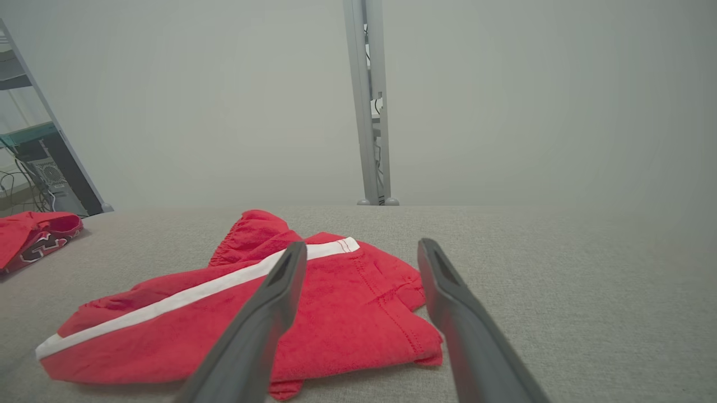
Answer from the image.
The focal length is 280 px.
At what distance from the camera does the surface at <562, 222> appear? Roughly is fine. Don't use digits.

three hundred fifty-one millimetres

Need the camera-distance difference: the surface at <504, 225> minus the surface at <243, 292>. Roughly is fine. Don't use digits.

one hundred forty-three millimetres

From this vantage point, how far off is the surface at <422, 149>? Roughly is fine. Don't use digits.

six hundred sixty-three millimetres

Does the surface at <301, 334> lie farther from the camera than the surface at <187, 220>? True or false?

false

